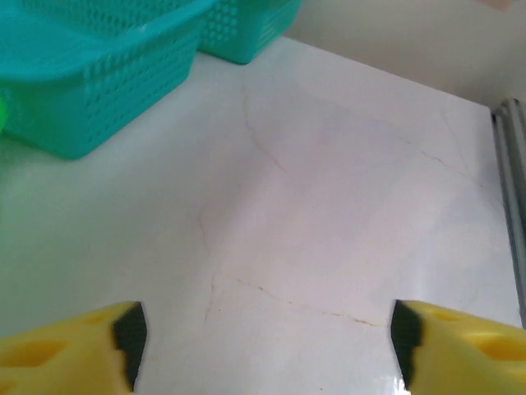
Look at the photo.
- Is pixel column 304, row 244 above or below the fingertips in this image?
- In the image, pixel column 304, row 244 is above the fingertips.
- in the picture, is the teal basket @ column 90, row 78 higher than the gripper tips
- Yes.
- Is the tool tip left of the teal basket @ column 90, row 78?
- No.
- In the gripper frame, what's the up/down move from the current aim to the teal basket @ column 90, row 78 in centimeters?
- Move 4.9 cm up.
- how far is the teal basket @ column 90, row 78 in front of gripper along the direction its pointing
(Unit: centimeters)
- Looks like 17.2 cm.
